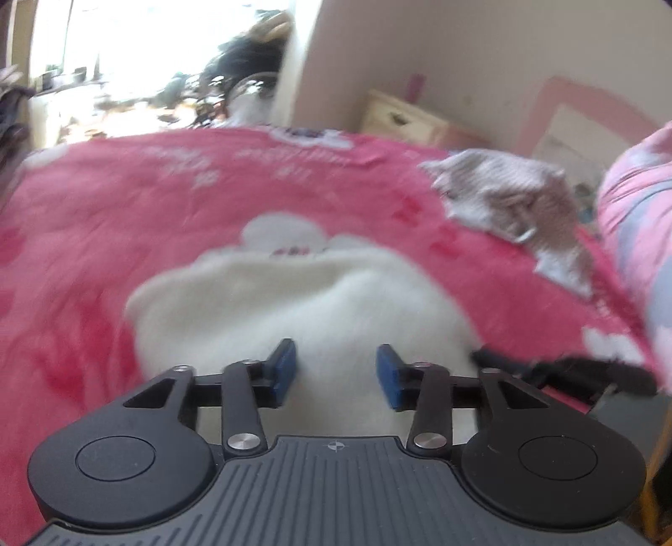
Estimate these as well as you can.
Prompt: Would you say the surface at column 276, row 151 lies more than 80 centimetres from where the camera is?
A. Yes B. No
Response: B

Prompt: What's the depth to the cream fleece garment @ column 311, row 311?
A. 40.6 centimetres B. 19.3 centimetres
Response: B

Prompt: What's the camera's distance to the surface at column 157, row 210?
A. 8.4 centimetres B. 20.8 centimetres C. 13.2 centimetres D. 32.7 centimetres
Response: D

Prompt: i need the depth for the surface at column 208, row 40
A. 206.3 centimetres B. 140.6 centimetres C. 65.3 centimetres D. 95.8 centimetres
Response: A

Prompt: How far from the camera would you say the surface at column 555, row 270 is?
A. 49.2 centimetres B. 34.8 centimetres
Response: A

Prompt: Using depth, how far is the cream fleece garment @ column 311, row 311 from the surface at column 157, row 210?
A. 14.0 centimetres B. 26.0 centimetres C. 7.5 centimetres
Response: B

